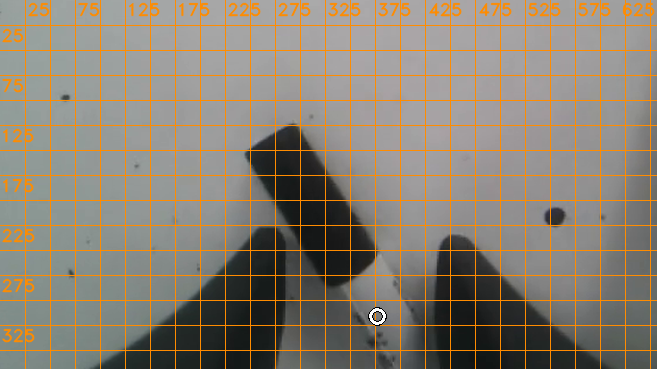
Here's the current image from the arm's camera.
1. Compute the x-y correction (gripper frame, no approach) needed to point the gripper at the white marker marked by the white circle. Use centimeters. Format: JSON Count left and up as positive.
{"left_cm": -0.3, "up_cm": -0.8}
